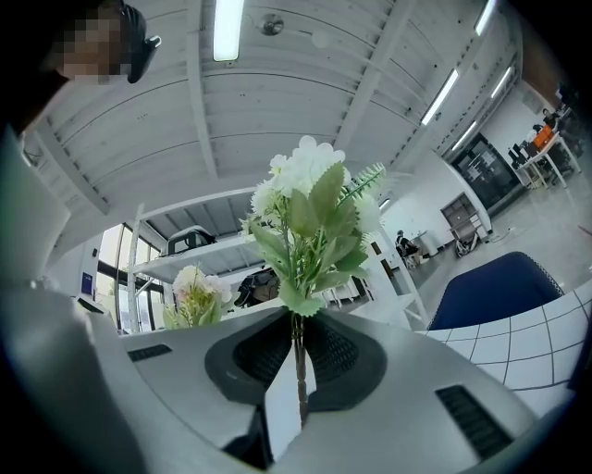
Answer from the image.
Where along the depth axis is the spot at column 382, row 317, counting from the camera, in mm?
~851 millimeters

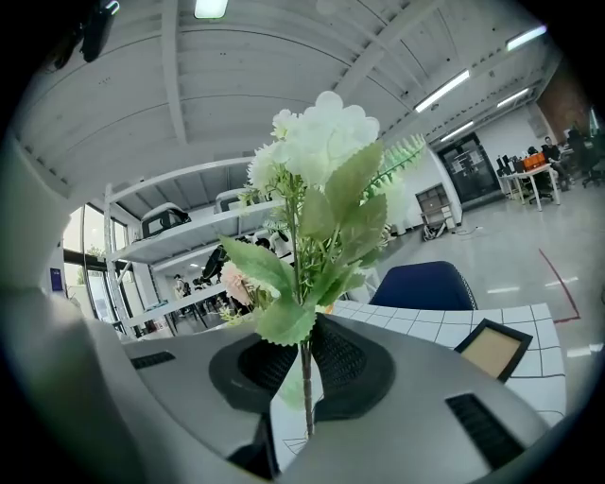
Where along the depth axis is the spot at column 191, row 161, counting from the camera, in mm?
~1409 millimeters

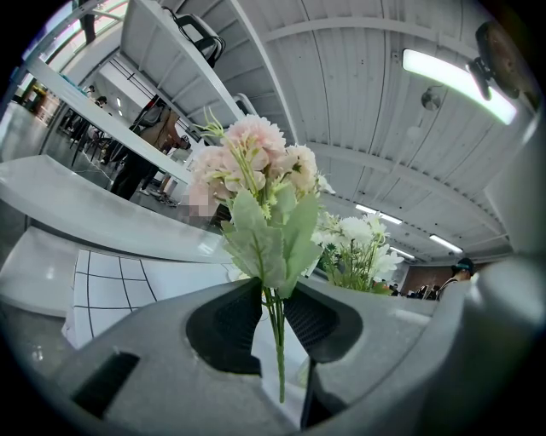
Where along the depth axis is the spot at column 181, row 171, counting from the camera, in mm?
~476 millimeters

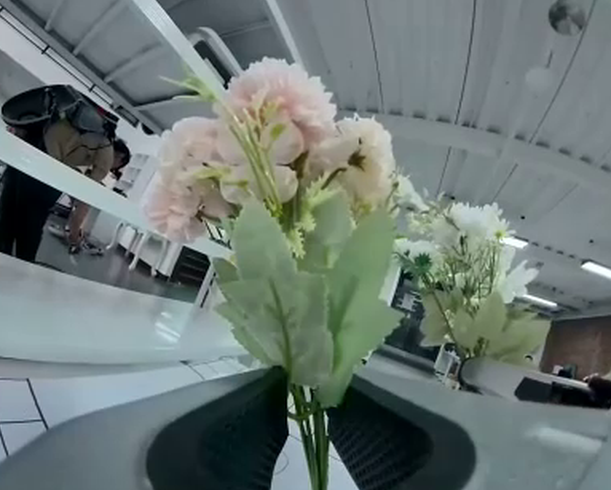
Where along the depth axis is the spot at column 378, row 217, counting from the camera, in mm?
~95 millimeters

